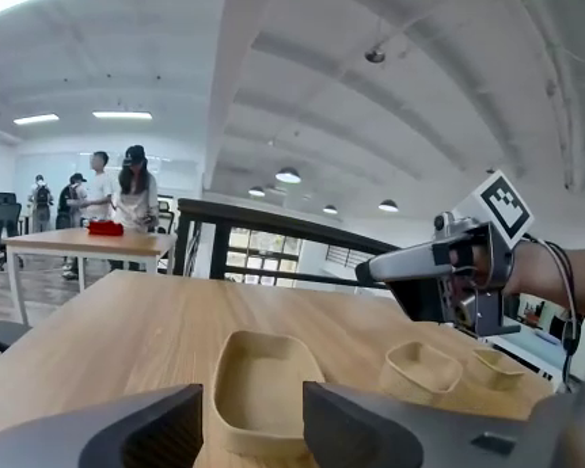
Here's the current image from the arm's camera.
What's the depth to the largest container at (x=263, y=392), in mm? Answer in a sentence.
The distance from the camera to the largest container at (x=263, y=392) is 210mm.
What's the 3D distance the largest container at (x=263, y=392) to the spot at (x=433, y=263), in mm? Answer in a sentence.
Measured in 3D, the distance from the largest container at (x=263, y=392) to the spot at (x=433, y=263) is 241mm.
How far is the spot at (x=200, y=204) from where the picture was taken, in mm? Answer in a sentence.
In camera coordinates, the spot at (x=200, y=204) has a depth of 694mm.
Determine whether the spot at (x=433, y=263) or the spot at (x=390, y=322) is closer to the camera. Answer in a sentence.
Of the spot at (x=433, y=263) and the spot at (x=390, y=322), the shallower in depth is the spot at (x=433, y=263).
how far is the spot at (x=287, y=402) from the spot at (x=287, y=121) in real life
Use mm. Answer in a sentence.
A straight line from the spot at (x=287, y=121) to the spot at (x=287, y=402) would be 3562mm long.
Need depth of the spot at (x=268, y=388) from the camera. Use mm. Answer in a sentence.
The distance between the camera and the spot at (x=268, y=388) comes out to 220mm.
Can you tell if the spot at (x=413, y=141) is closer to the camera than the spot at (x=287, y=402)? Reply YES or NO.
NO
